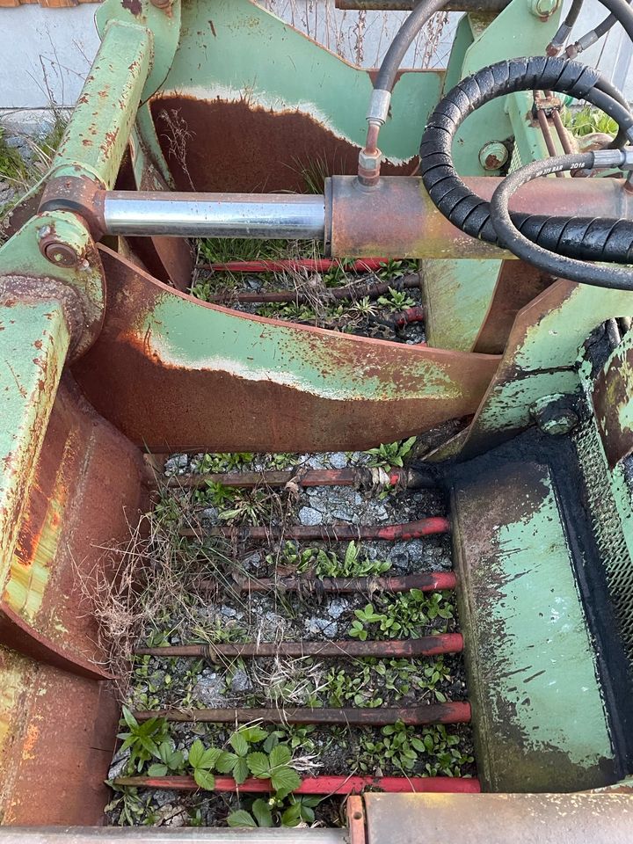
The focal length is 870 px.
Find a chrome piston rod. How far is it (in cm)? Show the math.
Position in the image: (215, 215)
Endpoints: (103, 212), (324, 217)
Apparent size = sqrt((324 - 103)^2 + (217 - 212)^2) = 221 px
Real size ≈ 26.3 cm
Depth = focal length * real size / apparent size = 870 * 26.3 / 221 = 103.5 cm
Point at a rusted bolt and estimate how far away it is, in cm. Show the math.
Position in the image: (555, 414)
Endpoints: (530, 407), (578, 422)
Apparent size = sqrt((578 - 530)^2 + (422 - 407)^2) = 50 px
Real size ≈ 7.2 cm
Depth = focal length * real size / apparent size = 870 * 7.2 / 50 = 125.3 cm
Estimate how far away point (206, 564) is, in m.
1.406
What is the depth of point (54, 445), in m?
1.216
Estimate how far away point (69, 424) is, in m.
1.259
